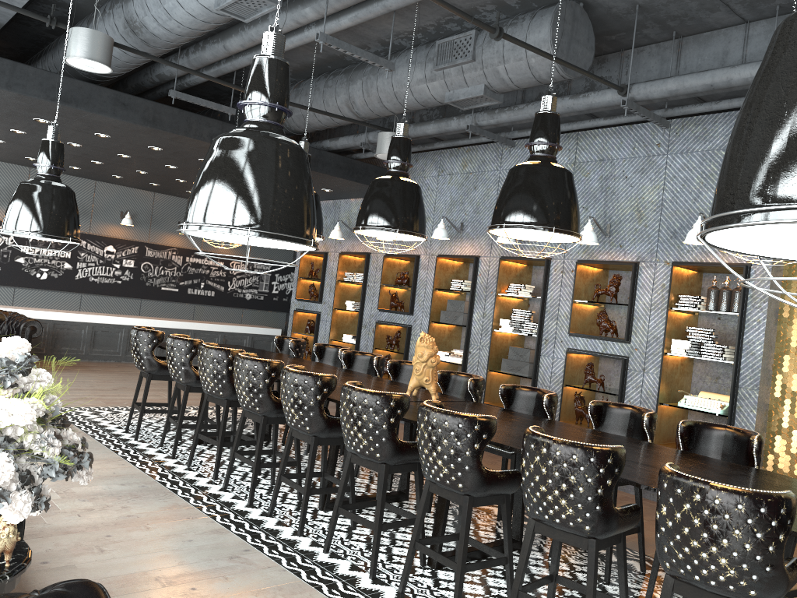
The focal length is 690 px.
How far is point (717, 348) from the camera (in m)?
6.581
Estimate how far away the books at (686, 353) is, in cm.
678.6
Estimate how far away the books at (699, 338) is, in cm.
667.4
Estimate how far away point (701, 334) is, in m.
6.681
